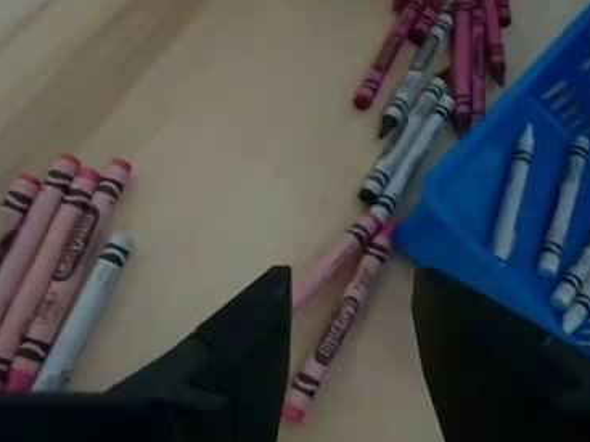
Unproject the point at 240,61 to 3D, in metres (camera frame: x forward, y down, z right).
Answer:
(0.234, -0.072, -0.025)

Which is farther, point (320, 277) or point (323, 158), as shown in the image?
point (323, 158)

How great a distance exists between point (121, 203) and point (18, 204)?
0.035 meters

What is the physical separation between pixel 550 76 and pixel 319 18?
122 millimetres

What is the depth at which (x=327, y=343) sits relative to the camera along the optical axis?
197mm

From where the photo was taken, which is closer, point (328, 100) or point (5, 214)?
point (5, 214)

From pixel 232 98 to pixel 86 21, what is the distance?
0.069 m

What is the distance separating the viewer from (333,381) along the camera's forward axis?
200 mm

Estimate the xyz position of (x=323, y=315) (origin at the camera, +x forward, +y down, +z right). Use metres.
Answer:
(0.207, 0.037, 0.012)

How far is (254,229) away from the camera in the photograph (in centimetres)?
21.1

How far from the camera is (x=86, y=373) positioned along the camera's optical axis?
178 millimetres

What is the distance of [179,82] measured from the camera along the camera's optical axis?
222mm

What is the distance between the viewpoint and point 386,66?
0.817 ft

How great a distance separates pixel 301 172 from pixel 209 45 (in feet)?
0.234

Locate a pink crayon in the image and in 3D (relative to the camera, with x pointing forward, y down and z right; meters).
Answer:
[338,330], at (0.199, 0.041, 0.017)

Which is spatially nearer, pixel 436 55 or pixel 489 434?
pixel 489 434

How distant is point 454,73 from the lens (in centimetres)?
26.3

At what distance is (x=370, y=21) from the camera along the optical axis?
263mm
